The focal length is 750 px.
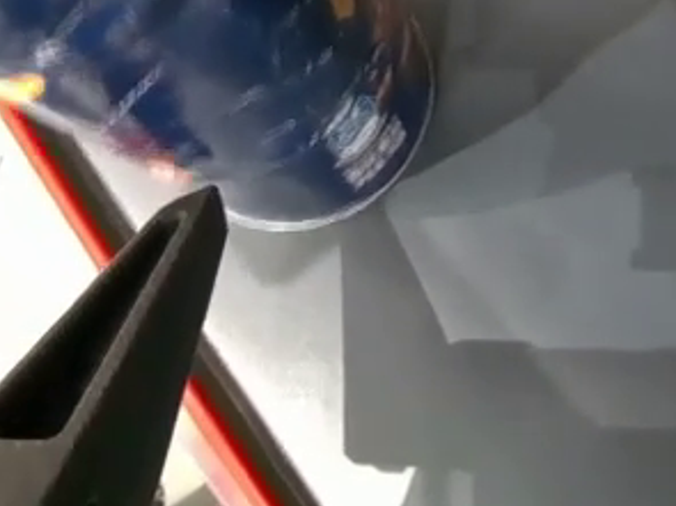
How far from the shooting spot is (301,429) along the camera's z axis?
0.627 ft

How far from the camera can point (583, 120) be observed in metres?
0.18

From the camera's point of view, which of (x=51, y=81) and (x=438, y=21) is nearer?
(x=51, y=81)

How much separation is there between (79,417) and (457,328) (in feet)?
0.39

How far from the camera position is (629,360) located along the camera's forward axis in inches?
6.78

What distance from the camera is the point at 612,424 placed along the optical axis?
0.17 meters

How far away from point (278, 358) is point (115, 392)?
11.0 centimetres

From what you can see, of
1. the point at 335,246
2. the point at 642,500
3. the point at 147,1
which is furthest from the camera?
the point at 335,246

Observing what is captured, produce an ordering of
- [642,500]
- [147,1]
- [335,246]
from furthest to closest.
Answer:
[335,246] → [642,500] → [147,1]

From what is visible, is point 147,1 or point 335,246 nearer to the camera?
point 147,1

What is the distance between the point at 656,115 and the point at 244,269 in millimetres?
114

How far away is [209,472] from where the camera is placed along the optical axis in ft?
0.65

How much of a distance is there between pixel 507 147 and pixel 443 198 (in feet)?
0.07

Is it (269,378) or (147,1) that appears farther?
(269,378)

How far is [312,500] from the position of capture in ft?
0.62

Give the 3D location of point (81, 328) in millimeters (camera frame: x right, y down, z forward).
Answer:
(-30, 9, 95)

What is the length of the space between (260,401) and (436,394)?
0.04m

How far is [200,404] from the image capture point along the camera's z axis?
7.69 inches

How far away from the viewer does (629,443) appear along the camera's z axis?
0.554ft

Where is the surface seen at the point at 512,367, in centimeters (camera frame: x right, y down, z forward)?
(4.3, 2.8, 18.0)

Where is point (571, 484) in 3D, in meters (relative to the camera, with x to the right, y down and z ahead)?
(0.055, 0.055, 0.170)

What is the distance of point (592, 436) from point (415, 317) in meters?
0.05

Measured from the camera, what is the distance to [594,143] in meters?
0.18
